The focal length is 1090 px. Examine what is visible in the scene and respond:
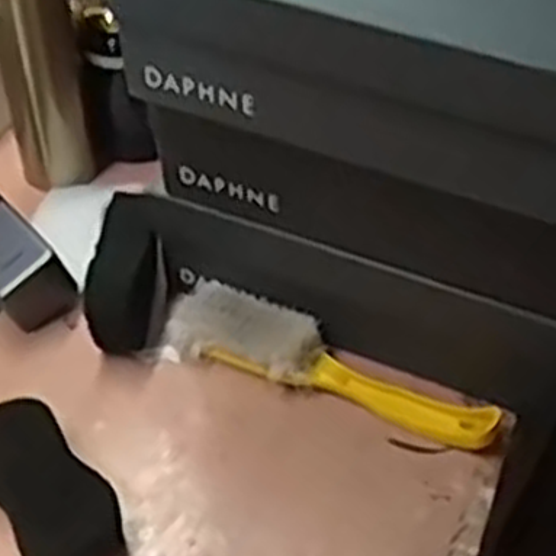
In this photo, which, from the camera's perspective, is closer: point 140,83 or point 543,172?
point 543,172

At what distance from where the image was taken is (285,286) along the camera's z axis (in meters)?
0.747

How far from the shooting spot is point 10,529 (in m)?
0.670

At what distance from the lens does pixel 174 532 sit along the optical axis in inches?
26.30

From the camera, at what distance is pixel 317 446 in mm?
709

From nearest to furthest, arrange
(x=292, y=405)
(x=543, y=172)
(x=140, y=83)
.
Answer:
(x=543, y=172) → (x=140, y=83) → (x=292, y=405)

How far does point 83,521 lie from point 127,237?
0.688 ft

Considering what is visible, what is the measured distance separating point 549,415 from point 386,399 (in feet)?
0.354

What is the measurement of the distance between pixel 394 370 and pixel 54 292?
0.246m

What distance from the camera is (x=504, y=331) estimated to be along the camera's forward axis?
2.221 ft

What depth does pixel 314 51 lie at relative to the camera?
1.845ft

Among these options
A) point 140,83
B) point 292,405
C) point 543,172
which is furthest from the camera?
point 292,405

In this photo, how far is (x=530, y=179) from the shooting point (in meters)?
0.556

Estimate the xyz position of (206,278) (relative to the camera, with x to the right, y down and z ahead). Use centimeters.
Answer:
(-5.1, 0.0, 78.0)

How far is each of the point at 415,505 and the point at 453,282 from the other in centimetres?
14.0

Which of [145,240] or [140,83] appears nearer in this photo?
[140,83]

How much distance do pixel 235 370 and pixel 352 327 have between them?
8.5cm

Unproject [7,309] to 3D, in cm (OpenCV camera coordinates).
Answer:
(-19.1, 2.3, 76.9)

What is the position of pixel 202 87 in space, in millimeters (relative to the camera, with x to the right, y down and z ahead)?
(-43, -109, 628)

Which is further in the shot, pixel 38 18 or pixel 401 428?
pixel 38 18

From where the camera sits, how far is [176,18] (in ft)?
1.967

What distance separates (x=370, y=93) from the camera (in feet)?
1.848

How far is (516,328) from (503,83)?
197 mm
